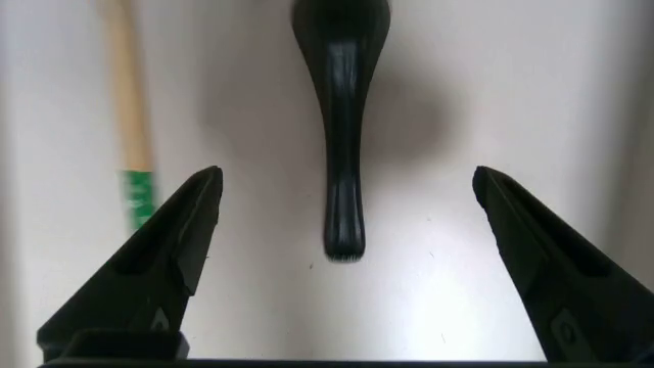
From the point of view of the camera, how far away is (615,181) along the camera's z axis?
7.06 inches

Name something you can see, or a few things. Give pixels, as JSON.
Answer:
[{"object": "black spoon", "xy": [342, 122]}]

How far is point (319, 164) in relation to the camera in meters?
0.186

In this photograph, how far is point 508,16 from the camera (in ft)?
0.535

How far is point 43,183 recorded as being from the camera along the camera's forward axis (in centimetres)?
19.2

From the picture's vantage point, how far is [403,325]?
214 millimetres

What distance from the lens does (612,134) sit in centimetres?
17.6

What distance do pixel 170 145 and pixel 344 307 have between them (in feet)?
0.472

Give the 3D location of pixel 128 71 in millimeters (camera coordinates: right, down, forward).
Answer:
(-103, -58, 172)

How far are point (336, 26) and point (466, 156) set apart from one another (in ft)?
0.328

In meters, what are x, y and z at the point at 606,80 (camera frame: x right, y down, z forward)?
(0.145, -0.053, 0.170)

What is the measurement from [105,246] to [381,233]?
0.547 feet

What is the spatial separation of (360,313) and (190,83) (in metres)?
0.170

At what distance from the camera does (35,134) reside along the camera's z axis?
18.4 cm

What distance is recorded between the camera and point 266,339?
0.714 ft
